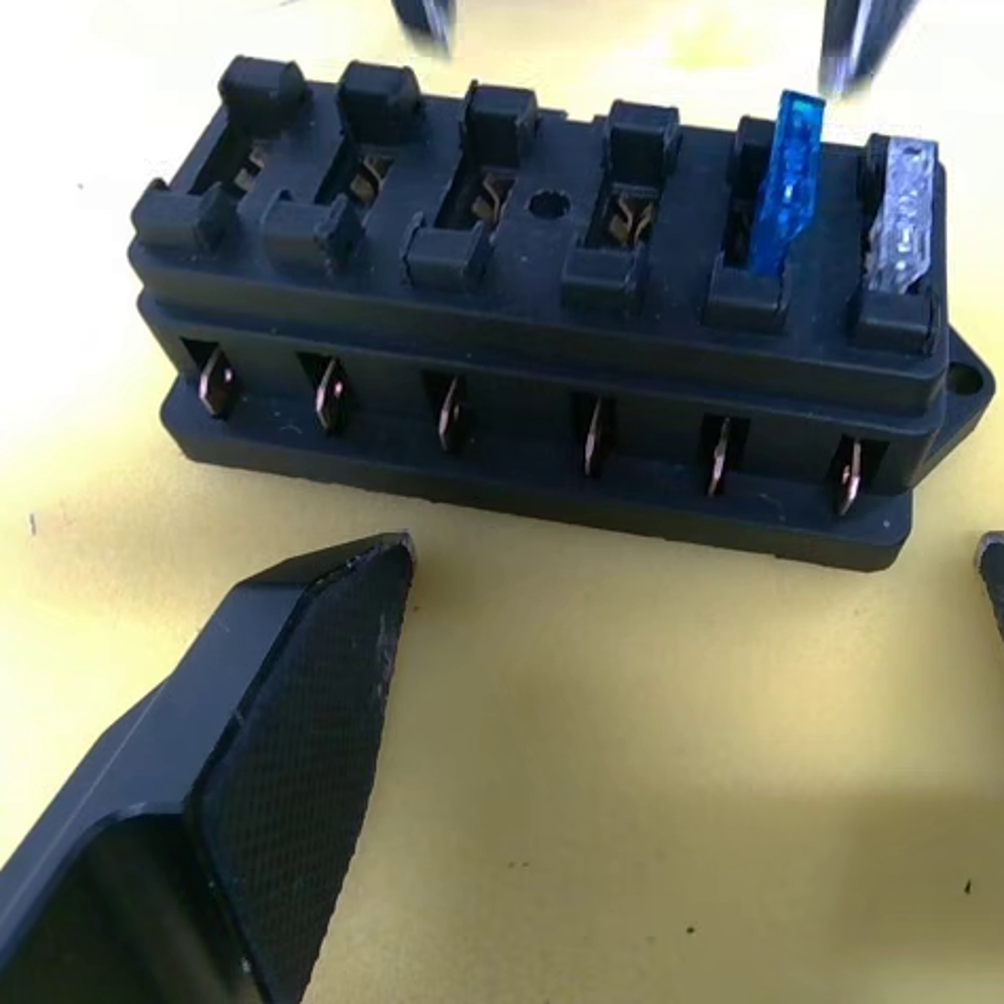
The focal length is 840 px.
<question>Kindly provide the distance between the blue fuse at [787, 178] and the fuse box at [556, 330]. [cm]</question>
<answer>2.9</answer>
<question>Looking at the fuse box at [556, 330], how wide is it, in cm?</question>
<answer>4.7</answer>
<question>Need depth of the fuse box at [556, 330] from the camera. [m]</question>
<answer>0.084</answer>
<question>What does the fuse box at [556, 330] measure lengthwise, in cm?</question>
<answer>10.2</answer>
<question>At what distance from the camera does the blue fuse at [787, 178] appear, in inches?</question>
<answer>3.4</answer>
